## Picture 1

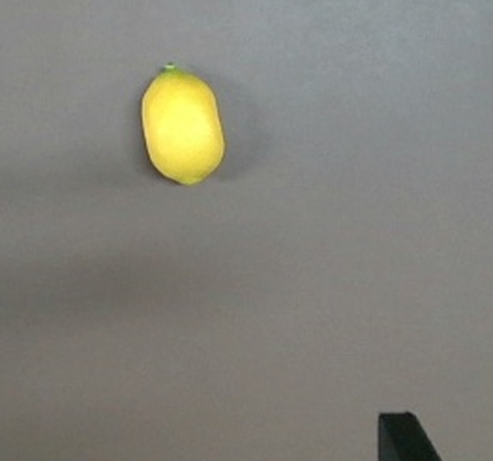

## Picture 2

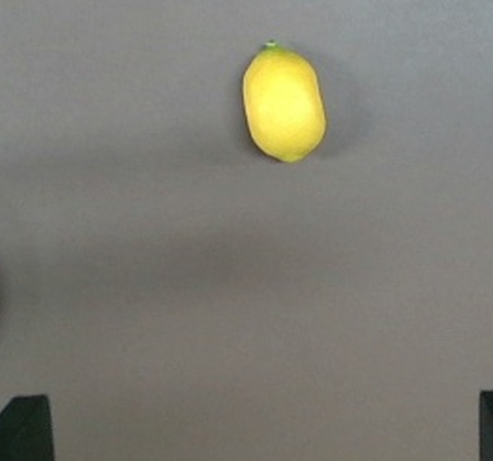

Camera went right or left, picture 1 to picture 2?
left

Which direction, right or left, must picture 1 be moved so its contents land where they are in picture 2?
right

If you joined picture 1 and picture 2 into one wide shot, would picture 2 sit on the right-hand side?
no

